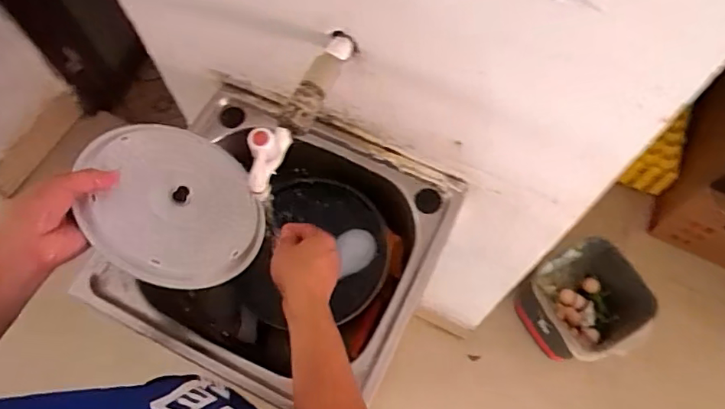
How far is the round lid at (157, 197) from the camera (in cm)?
60.3
